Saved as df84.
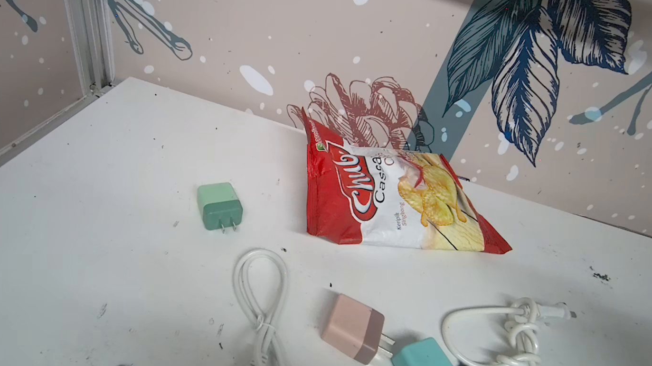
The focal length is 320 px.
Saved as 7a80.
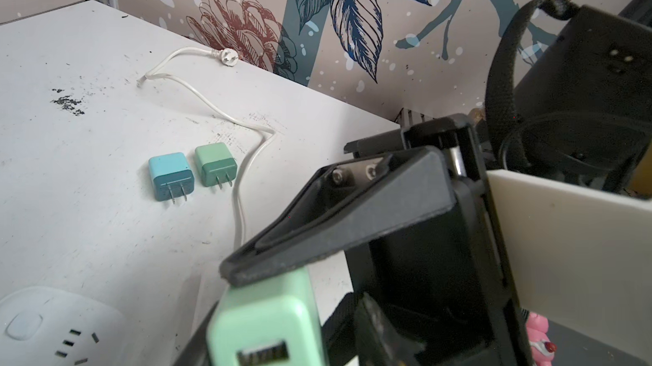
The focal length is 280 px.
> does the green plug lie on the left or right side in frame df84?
Left
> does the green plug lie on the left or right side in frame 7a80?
Left
